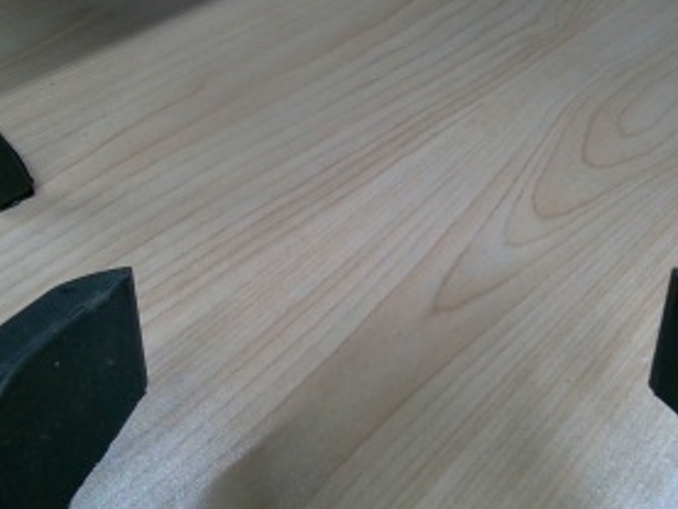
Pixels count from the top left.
camera proximity the spot at (343, 123) vs the spot at (529, 55): the spot at (343, 123)
camera proximity the spot at (157, 324) vs the spot at (358, 42): the spot at (157, 324)
camera proximity the spot at (113, 152) vs the spot at (339, 302): the spot at (339, 302)
the spot at (74, 270) depth value: 7 inches
the spot at (113, 152) → the spot at (157, 324) length: 4 inches
range the spot at (74, 270) to the spot at (529, 55): 10 inches
